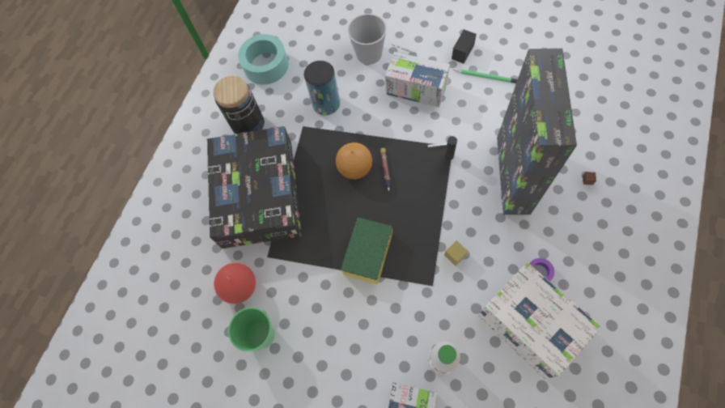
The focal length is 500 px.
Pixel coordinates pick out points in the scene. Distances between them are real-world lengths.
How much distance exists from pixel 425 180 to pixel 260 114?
397 mm

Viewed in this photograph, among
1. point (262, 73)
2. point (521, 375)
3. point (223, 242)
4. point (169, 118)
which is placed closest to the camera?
point (521, 375)

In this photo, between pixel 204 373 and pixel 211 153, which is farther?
pixel 211 153

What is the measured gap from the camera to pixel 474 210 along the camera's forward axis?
1.049 meters

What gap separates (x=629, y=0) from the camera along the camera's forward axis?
1228 millimetres

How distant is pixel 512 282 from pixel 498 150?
1.048ft

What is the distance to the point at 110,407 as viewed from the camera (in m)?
0.949

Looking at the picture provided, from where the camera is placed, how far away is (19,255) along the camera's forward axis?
189.1 centimetres

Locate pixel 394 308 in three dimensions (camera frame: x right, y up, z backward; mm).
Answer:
(63, -205, -983)

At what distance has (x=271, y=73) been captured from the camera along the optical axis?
117.5 cm

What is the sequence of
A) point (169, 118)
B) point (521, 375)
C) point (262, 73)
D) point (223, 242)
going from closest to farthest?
point (521, 375)
point (223, 242)
point (262, 73)
point (169, 118)

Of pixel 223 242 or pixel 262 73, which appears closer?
pixel 223 242

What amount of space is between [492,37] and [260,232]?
0.722m

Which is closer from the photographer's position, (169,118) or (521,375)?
(521,375)

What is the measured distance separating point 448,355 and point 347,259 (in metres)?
0.274

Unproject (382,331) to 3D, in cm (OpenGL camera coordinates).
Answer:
(3.8, -24.6, -96.8)

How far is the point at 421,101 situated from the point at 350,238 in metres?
0.373

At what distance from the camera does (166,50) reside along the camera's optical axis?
221.7cm

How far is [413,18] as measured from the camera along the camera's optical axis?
125.2 centimetres

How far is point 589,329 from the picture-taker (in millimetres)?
855

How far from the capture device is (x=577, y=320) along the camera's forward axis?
2.827ft

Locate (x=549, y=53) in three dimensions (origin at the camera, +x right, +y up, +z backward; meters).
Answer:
(0.309, 0.248, -0.830)

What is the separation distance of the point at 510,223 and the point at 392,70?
418 mm
